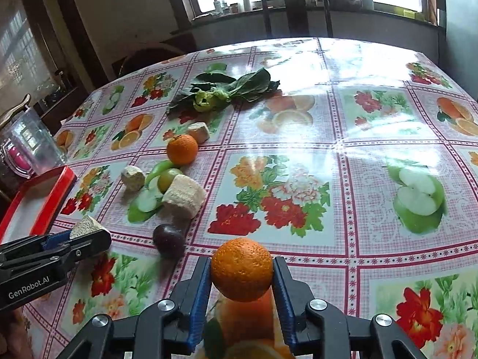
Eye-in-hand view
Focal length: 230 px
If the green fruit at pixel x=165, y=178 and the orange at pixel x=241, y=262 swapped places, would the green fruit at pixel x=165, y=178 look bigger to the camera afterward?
Yes

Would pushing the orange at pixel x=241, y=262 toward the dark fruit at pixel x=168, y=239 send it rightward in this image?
No

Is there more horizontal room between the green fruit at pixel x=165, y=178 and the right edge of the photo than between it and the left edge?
Yes

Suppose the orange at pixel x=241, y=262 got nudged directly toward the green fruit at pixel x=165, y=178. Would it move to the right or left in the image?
Left

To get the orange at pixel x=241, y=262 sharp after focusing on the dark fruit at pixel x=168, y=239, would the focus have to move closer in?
Yes

